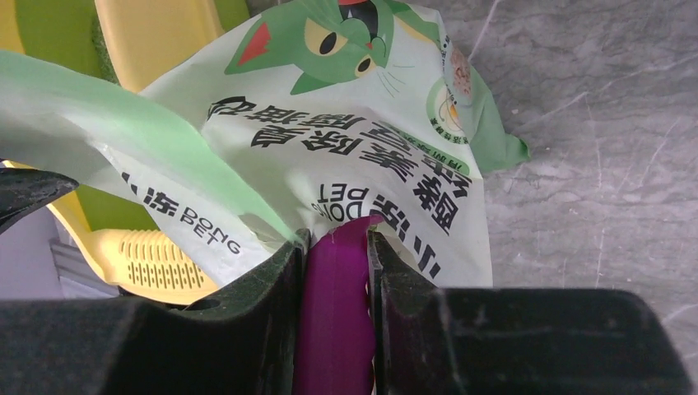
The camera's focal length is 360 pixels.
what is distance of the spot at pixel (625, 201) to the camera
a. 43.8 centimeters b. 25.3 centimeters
b. 25.3 centimeters
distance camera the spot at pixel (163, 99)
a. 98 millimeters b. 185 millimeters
b. 185 millimeters
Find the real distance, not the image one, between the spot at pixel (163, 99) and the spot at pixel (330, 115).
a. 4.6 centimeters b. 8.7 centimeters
b. 8.7 centimeters
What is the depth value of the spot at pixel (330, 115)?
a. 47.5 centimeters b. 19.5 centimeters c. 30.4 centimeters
b. 19.5 centimeters
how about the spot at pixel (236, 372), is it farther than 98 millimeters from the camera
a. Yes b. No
b. No
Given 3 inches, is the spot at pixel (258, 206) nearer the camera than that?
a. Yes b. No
b. No
